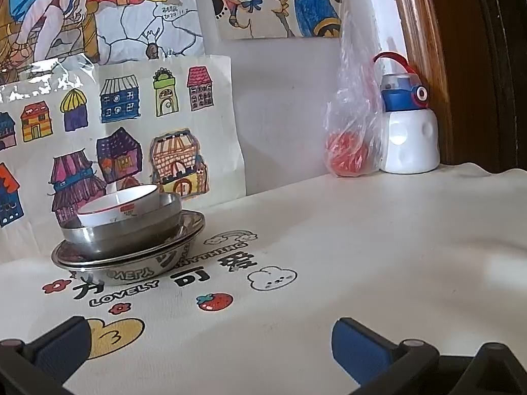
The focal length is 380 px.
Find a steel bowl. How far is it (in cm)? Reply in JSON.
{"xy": [104, 241], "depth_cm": 33.4}
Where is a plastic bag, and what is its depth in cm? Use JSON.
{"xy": [352, 152], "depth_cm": 53.1}
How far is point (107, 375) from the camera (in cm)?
22.0
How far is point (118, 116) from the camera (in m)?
0.476
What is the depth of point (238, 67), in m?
0.525
